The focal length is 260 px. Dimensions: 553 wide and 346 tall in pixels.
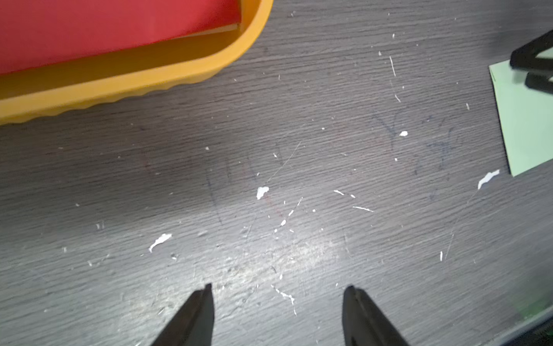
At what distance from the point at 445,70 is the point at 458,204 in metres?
0.120

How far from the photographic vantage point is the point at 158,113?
169 millimetres

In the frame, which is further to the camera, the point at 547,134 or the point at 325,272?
the point at 547,134

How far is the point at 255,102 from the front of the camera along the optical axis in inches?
7.41

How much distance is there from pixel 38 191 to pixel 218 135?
0.110 m

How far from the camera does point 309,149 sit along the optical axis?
0.666ft

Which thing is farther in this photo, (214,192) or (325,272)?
(325,272)

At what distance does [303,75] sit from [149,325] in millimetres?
197

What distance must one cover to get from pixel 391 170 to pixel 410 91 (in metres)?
0.069

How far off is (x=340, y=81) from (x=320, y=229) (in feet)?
0.370

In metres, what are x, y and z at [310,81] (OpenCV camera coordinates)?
(0.027, -0.068, 0.201)

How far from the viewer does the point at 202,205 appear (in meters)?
0.180

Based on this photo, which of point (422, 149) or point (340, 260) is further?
point (422, 149)

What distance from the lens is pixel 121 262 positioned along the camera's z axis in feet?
0.546

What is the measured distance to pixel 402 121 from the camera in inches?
9.01

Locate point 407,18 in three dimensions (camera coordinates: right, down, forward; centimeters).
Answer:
(11.6, -12.9, 22.6)

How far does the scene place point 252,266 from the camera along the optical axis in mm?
193

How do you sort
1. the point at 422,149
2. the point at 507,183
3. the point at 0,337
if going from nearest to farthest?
the point at 0,337
the point at 422,149
the point at 507,183

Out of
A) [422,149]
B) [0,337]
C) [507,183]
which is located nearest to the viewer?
[0,337]

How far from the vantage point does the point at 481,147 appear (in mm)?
259

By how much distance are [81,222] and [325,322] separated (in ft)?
0.615

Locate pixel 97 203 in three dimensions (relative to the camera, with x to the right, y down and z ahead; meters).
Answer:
(-0.112, 0.017, 0.161)

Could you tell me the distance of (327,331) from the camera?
214mm
